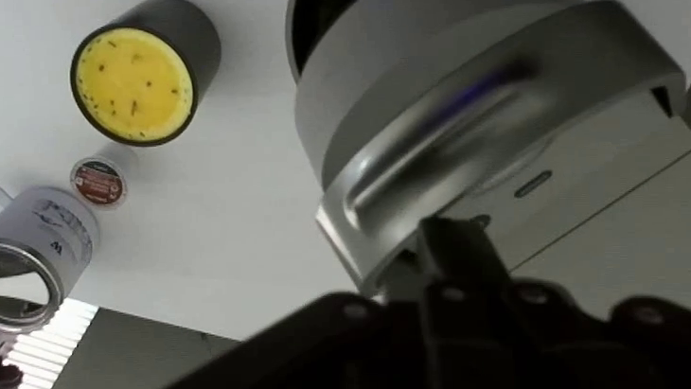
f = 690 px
white table visible: yes
the surface at <150, 308> distance to camera: 69.2 cm
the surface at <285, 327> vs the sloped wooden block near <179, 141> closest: not in the image
